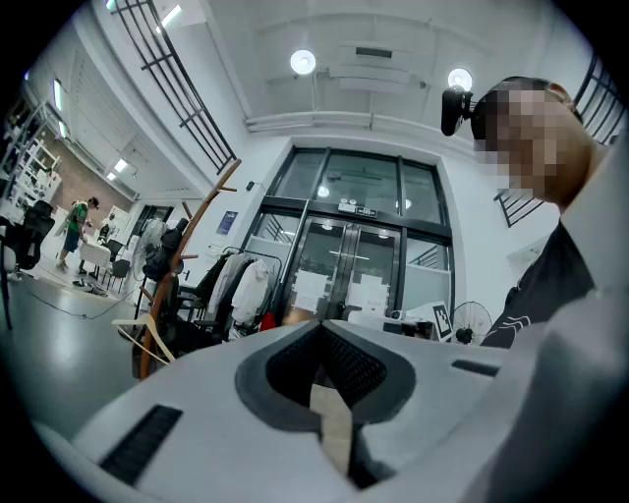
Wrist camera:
Which lies at the greater depth: pixel (436,195) or pixel (265,142)? Tell me briefly.
Between pixel (265,142) and pixel (436,195), the one that lies farther from the camera is pixel (265,142).
Which lies at the greater depth: pixel (266,278) or pixel (259,245)? Tell me briefly.
Between pixel (259,245) and pixel (266,278), the one that lies farther from the camera is pixel (259,245).
Which lies at the greater depth: pixel (286,284) or pixel (285,208)? Tell me briefly.
Between pixel (285,208) and pixel (286,284), the one that lies farther from the camera is pixel (285,208).
How far does pixel (214,184) lie from the point of view of this shot? Tell me briefly.
Pixel (214,184) lies at roughly 2.44 meters from the camera.
I'd like to know the distance between pixel (265,142) and pixel (286,284). Tell me briefly.
Straight-line distance, pixel (265,142) to pixel (286,284): 3.29 meters.
Give an estimate of the distance between pixel (266,278) and pixel (259,245). Tell me briefly.
Between pixel (266,278) and pixel (259,245), the distance is 0.70 meters.
Pixel (285,208) from pixel (214,184), distance? Tell me briefly.
Straight-line distance, pixel (285,208) to pixel (214,184): 1.55 meters.
